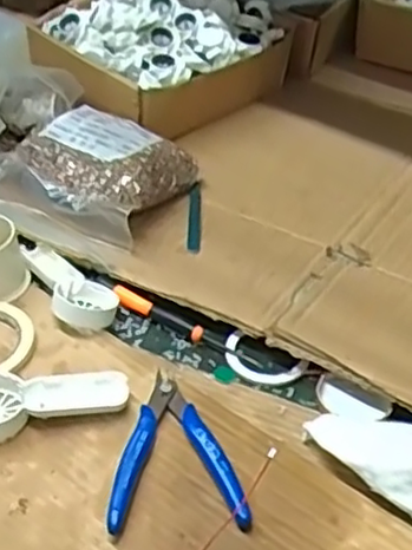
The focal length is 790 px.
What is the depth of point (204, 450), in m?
0.479
